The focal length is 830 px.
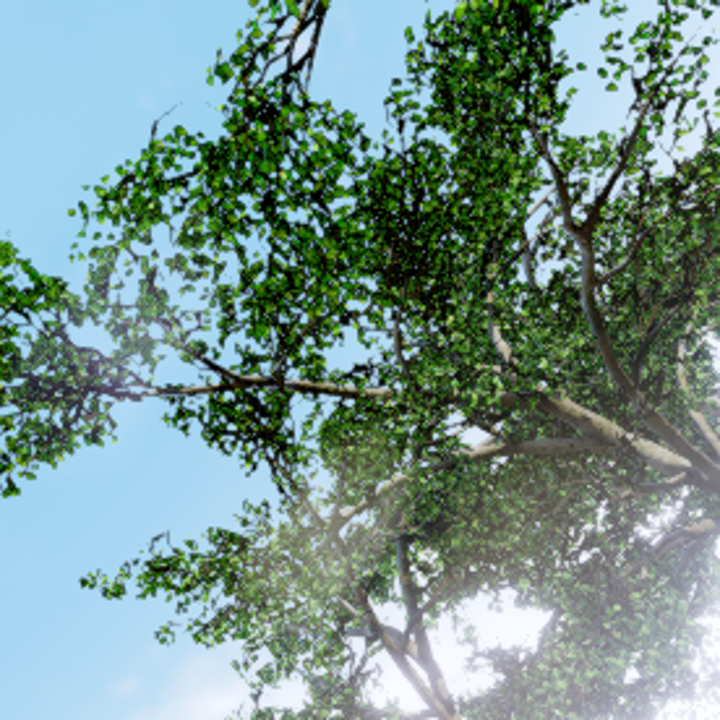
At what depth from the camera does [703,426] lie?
23.0 meters

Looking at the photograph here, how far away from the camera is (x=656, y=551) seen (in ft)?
56.9

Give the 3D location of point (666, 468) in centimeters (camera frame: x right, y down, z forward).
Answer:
(616, 240, 1827)

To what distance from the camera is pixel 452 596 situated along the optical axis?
22071 millimetres

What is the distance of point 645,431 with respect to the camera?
73.3ft

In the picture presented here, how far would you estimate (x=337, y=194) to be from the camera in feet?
36.1

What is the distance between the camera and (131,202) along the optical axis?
10.5 m

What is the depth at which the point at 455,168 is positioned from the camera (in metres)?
18.2

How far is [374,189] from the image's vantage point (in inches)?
730

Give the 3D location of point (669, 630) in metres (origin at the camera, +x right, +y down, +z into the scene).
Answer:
(4.75, 4.35, 13.61)

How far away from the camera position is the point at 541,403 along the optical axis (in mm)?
19097
